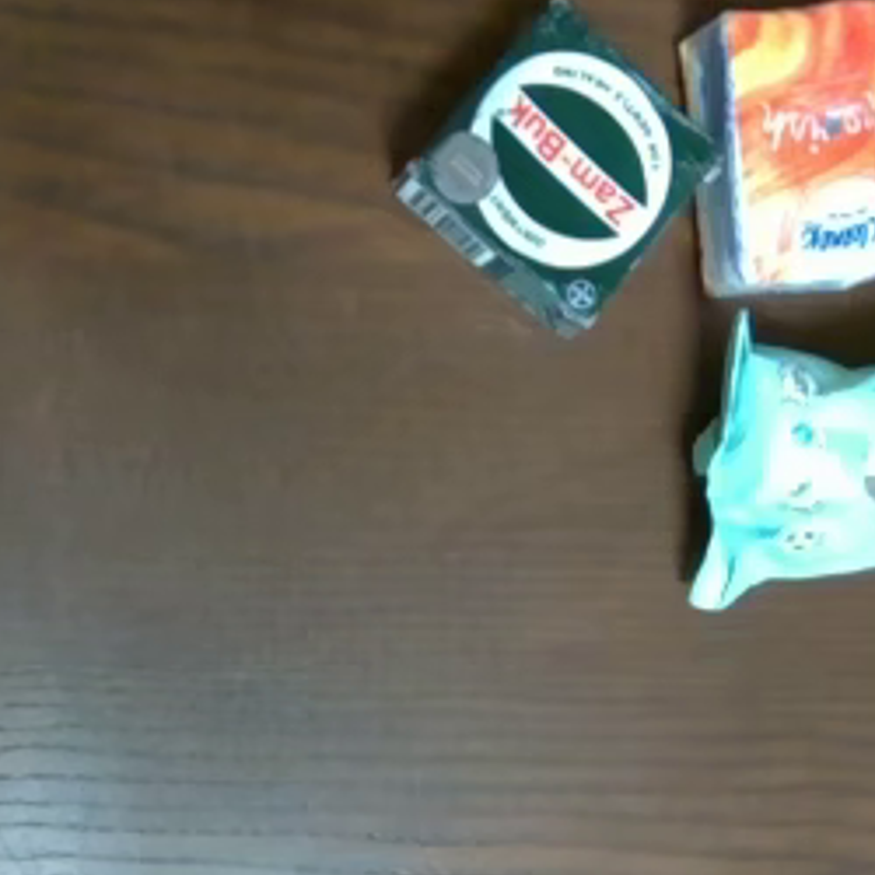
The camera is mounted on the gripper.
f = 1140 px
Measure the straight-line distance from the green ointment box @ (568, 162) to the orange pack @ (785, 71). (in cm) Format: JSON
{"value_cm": 6.3}
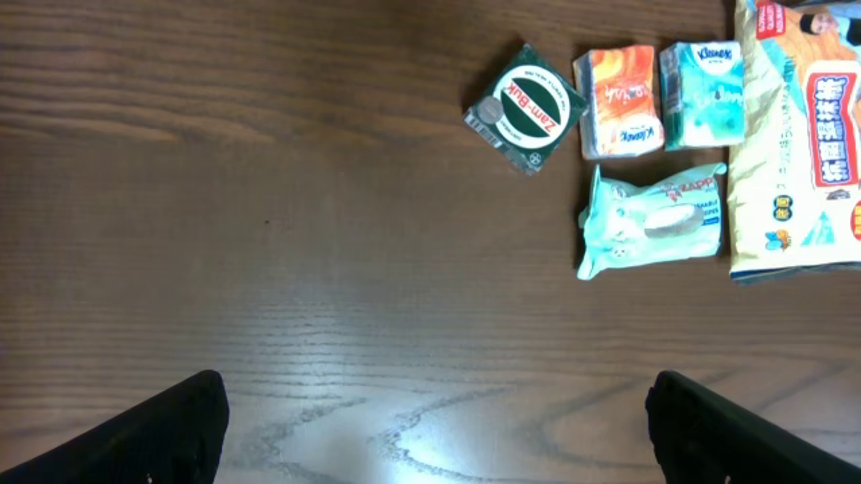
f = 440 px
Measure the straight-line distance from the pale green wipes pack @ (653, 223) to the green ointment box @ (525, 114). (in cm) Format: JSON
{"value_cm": 11.6}
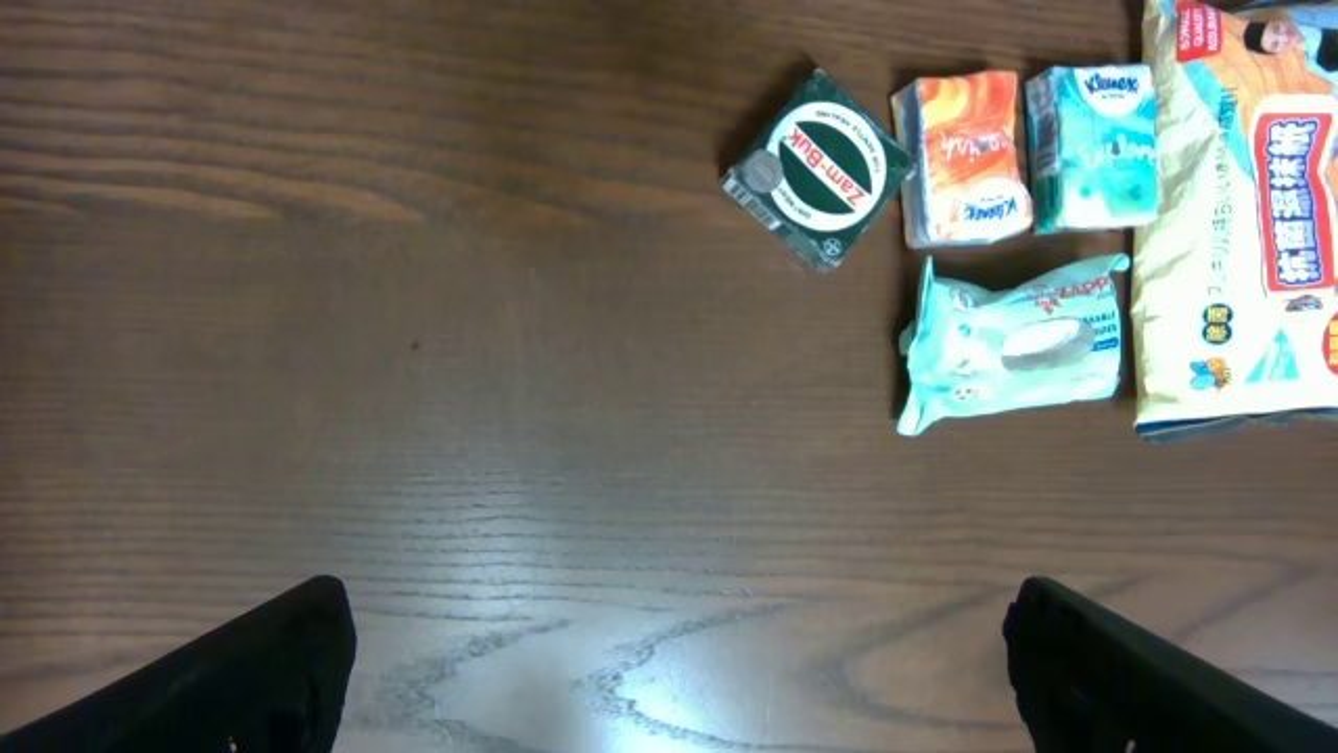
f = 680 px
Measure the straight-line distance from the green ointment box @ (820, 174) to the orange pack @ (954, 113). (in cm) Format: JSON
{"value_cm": 6.6}
